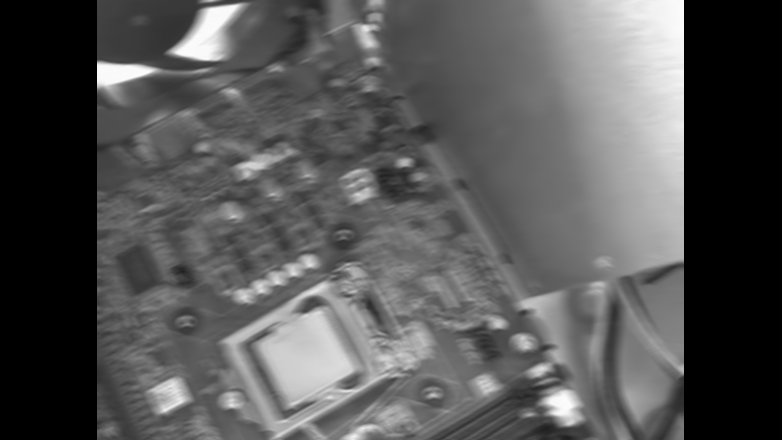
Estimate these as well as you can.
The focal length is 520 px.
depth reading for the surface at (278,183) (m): 0.222
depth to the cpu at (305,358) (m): 0.204
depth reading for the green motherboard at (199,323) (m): 0.209
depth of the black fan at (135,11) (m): 0.131
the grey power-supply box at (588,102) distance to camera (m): 0.131
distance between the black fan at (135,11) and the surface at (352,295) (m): 0.129
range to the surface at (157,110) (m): 0.175
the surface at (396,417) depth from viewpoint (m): 0.208
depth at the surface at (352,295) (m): 0.213
